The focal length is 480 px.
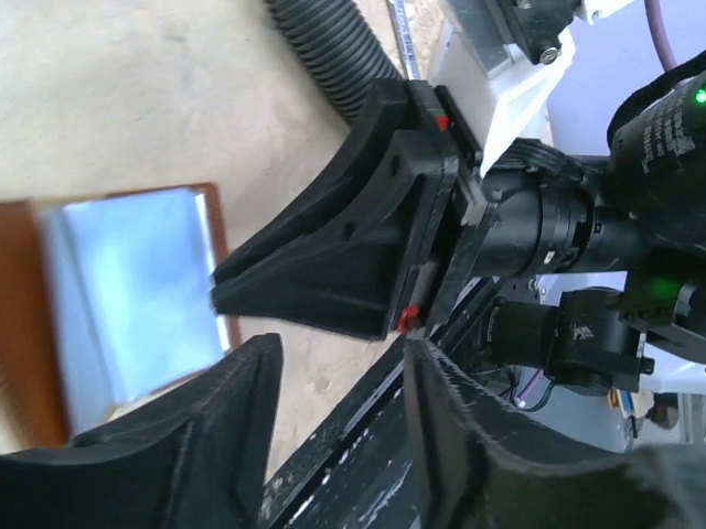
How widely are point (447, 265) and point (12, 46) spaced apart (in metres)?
0.203

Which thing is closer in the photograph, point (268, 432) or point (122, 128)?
point (268, 432)

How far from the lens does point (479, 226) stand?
0.167 meters

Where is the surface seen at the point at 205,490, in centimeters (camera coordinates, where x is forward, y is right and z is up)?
(8.2, -2.6, -3.9)

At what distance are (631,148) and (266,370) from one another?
154mm

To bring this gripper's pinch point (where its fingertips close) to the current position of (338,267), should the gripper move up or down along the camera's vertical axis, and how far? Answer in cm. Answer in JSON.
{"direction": "up", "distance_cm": 2.4}

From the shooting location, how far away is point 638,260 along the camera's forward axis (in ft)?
0.695

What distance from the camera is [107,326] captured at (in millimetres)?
225

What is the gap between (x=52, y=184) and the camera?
0.215 m

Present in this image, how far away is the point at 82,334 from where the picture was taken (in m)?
0.221

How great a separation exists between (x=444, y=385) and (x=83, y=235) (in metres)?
0.186

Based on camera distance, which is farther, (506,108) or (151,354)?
(151,354)

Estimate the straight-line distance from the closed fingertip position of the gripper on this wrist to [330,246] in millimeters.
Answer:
51

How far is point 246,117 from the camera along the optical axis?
0.283 meters

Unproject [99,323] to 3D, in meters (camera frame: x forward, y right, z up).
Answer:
(0.223, -0.118, -0.028)

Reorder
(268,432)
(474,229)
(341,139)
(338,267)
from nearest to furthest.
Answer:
1. (268,432)
2. (474,229)
3. (338,267)
4. (341,139)

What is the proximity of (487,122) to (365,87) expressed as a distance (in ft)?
0.532

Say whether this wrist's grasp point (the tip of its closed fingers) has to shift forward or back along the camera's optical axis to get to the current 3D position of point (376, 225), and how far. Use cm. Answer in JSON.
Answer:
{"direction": "forward", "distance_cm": 2.7}

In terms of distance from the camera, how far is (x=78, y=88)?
220 mm

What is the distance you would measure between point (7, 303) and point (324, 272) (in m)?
0.137

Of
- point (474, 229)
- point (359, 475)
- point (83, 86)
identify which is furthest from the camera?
point (359, 475)

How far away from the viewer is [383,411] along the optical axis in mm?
380

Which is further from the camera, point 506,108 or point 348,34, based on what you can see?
point 348,34

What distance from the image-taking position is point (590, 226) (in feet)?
0.640

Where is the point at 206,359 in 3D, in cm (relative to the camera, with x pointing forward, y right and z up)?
(26.9, -8.2, -5.4)

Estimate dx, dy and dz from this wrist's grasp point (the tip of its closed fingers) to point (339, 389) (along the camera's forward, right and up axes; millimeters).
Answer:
(200, -6, -66)

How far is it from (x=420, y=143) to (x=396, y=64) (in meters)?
0.243
